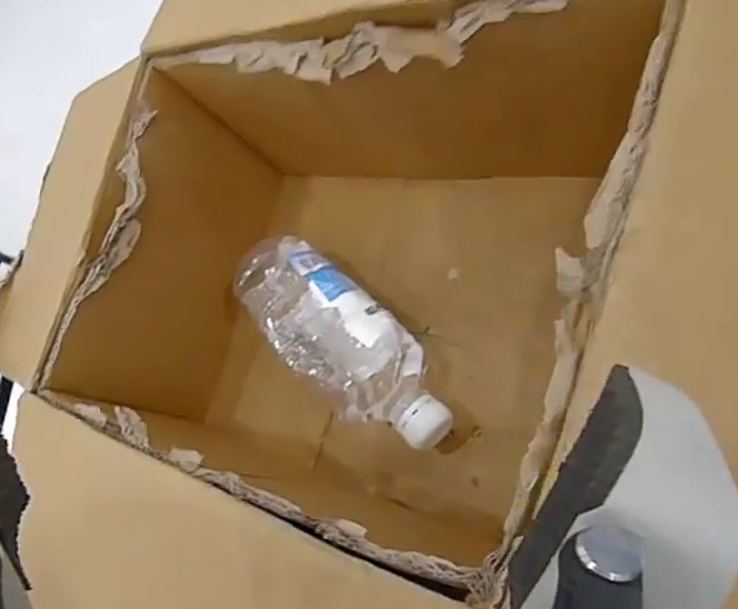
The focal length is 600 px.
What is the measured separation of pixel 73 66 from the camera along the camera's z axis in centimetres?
225.4

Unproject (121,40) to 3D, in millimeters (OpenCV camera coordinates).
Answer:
(-901, -949, 2122)

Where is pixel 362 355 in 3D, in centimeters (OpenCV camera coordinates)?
(-0.8, 3.2, 36.4)

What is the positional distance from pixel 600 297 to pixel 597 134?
0.490 ft

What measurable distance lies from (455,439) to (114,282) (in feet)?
0.793

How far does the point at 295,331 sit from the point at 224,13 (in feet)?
0.635

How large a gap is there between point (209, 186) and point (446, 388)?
0.221 m

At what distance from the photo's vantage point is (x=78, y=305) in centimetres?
36.4

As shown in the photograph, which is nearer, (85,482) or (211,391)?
(85,482)

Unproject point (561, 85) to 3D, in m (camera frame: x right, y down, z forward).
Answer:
(0.086, -0.099, 0.291)

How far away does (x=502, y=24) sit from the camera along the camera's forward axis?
26.1 centimetres

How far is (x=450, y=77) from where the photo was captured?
1.005 ft

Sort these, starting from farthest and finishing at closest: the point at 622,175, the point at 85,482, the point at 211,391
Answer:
the point at 211,391
the point at 85,482
the point at 622,175

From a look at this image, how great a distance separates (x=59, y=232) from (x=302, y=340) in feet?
0.591

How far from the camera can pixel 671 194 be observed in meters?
0.201

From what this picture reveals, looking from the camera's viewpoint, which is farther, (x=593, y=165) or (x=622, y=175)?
(x=593, y=165)

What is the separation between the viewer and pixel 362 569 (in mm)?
225

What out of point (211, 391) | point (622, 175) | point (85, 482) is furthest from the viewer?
point (211, 391)

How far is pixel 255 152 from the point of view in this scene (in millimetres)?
462

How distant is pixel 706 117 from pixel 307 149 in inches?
11.14

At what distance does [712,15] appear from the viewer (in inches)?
8.25

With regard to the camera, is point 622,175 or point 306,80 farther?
point 306,80

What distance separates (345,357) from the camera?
1.210ft
